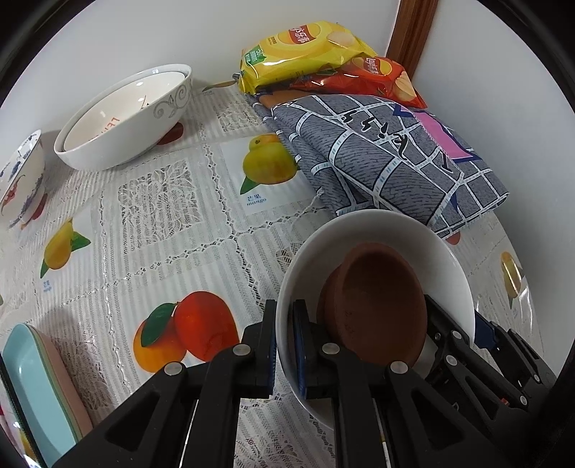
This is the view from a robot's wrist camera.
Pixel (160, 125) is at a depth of 168 mm.
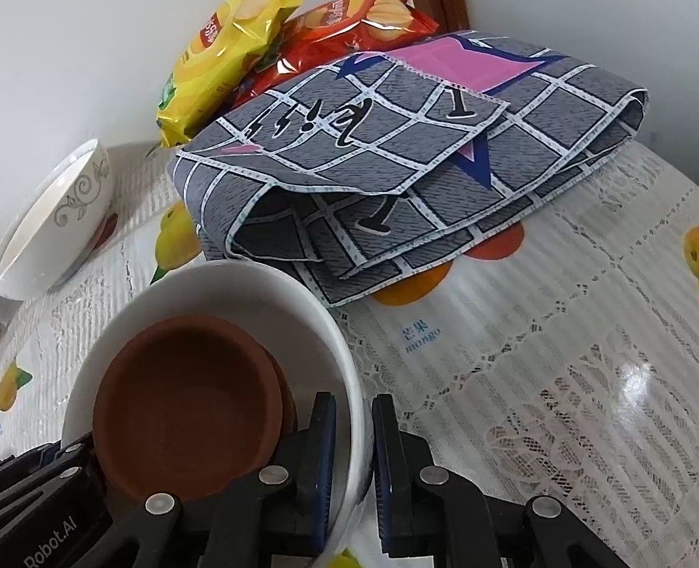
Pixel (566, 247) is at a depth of 151 mm.
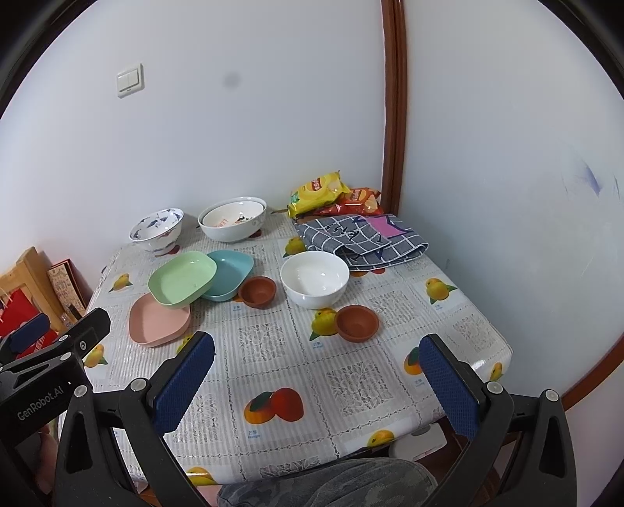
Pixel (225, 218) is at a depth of 673 mm.
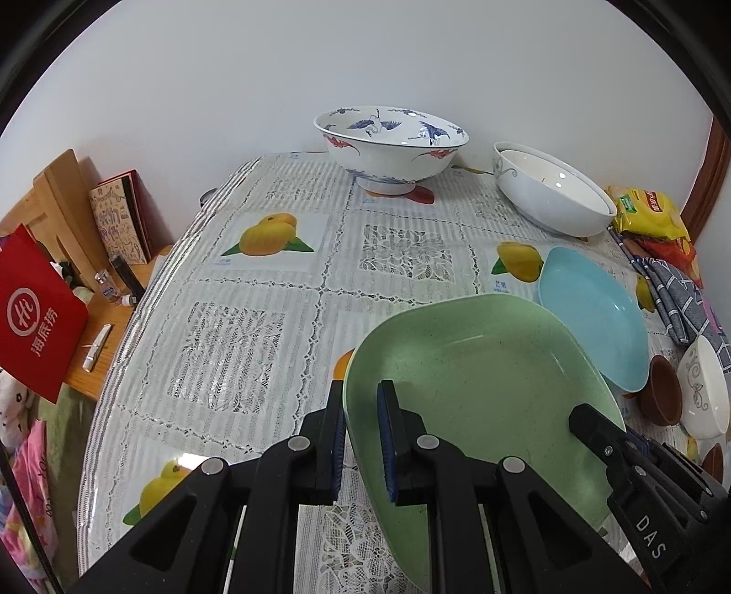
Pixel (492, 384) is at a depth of 146 mm.
